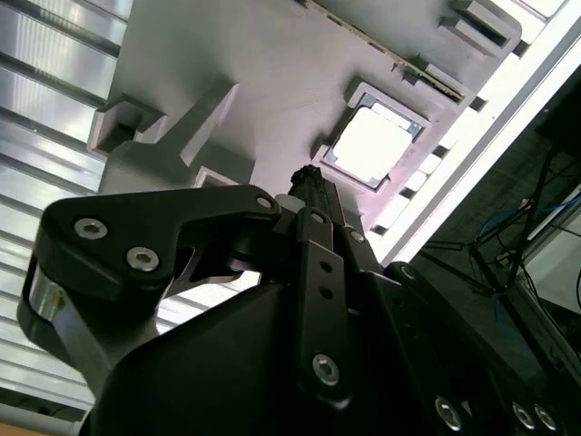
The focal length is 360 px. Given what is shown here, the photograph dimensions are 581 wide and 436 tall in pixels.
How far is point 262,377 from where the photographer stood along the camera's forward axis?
6.6 centimetres

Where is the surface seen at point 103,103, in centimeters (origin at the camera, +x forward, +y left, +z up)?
(25.5, 13.3, 8.0)

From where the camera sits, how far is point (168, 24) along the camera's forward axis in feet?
0.73

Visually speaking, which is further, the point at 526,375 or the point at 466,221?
the point at 526,375

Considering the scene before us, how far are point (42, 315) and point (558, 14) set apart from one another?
0.30m

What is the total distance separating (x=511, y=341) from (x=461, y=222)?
73.9cm

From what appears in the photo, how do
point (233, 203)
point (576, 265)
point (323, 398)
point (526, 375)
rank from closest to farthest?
point (323, 398), point (233, 203), point (576, 265), point (526, 375)

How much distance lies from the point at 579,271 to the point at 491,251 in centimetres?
28.0

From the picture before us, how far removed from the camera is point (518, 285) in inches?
40.19

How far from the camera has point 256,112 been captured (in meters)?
0.25

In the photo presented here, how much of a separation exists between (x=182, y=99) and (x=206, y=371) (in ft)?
0.72

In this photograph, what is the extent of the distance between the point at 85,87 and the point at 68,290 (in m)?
0.23

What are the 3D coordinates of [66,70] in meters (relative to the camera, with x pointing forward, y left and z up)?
(0.244, 0.153, 0.099)

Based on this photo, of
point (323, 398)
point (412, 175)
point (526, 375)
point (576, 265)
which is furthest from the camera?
point (526, 375)

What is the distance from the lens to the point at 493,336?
1.58 m

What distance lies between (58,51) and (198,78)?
9.5 centimetres

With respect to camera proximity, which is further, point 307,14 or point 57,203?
point 307,14

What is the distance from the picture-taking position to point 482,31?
200mm

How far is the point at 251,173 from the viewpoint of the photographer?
25.4 cm

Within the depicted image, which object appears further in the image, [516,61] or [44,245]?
[516,61]

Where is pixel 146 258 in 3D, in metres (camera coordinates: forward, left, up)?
(0.075, 0.030, -0.009)

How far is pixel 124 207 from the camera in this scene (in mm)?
86

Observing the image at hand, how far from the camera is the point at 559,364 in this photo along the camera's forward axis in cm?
97.2
